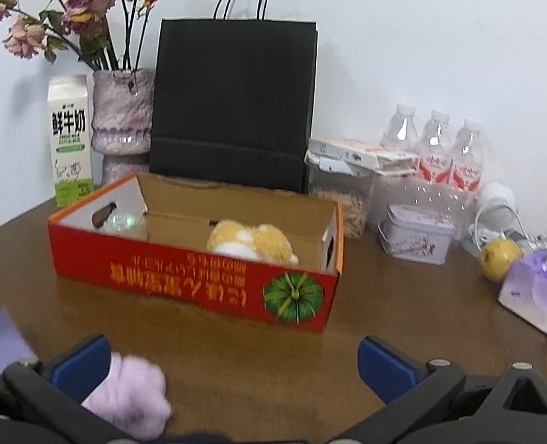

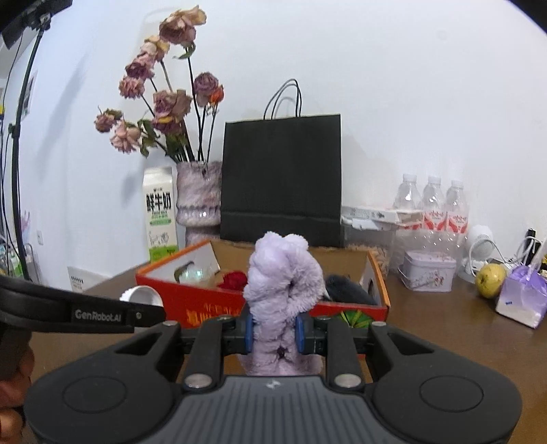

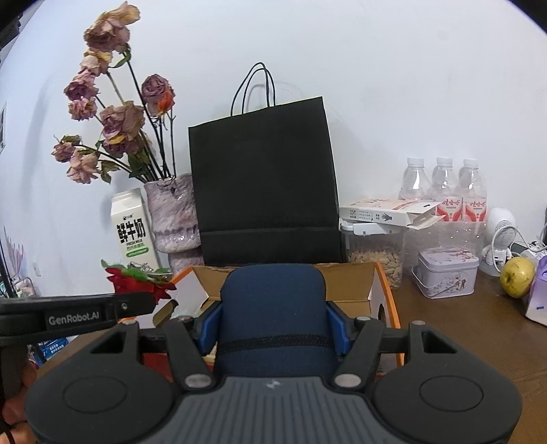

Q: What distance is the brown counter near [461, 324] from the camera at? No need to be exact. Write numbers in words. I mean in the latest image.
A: twenty-eight centimetres
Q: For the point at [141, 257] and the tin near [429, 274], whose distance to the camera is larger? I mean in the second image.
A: the point at [141, 257]
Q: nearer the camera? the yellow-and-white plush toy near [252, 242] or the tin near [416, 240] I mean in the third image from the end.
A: the yellow-and-white plush toy
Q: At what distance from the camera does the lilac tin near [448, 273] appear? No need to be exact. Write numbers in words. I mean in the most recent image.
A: thirty-three centimetres
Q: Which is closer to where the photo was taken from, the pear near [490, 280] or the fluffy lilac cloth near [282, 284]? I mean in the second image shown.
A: the fluffy lilac cloth
